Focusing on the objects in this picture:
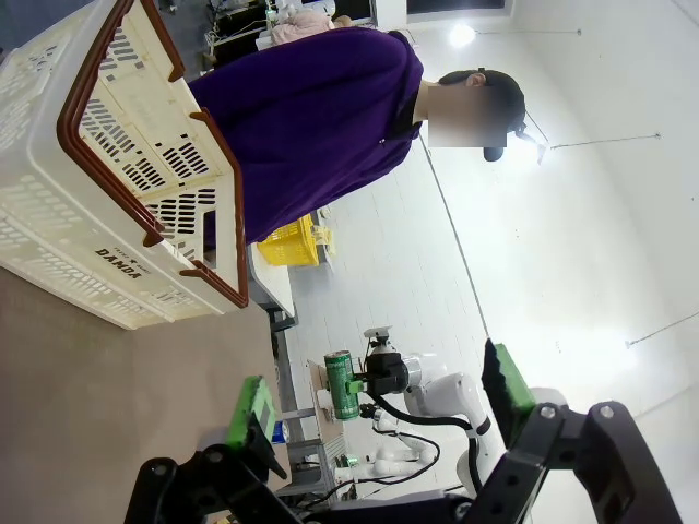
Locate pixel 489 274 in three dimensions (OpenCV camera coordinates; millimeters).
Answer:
(1617, 65, 4460)

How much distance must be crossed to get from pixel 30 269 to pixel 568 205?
5249mm

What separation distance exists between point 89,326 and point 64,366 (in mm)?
76

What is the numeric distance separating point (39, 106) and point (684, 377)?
18.063 ft

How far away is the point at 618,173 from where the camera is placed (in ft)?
14.203

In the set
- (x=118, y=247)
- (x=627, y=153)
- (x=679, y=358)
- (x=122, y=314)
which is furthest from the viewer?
(x=627, y=153)

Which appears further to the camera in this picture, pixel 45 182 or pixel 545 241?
pixel 545 241

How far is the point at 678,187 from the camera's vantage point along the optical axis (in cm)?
341.3

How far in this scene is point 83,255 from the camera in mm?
331

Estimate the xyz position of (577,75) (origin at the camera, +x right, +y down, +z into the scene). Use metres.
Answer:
(3.256, -2.791, 4.602)

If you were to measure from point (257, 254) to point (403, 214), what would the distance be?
3.689 metres

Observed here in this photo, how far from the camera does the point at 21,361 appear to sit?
1.011 ft

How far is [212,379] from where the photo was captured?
2.652ft

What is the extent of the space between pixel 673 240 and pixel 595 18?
10.232ft

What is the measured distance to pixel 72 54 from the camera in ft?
0.764

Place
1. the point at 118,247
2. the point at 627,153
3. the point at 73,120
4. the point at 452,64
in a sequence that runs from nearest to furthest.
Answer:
the point at 73,120, the point at 118,247, the point at 627,153, the point at 452,64

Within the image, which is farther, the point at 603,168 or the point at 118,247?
the point at 603,168

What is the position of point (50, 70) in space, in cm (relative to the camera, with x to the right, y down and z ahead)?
(-25.0, -16.5, 23.0)

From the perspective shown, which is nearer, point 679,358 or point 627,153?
point 679,358

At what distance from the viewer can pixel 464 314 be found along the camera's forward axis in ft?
14.420

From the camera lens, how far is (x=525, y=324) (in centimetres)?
419.8

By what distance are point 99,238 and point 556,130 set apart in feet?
18.903

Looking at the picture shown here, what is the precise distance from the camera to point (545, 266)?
433.9 cm
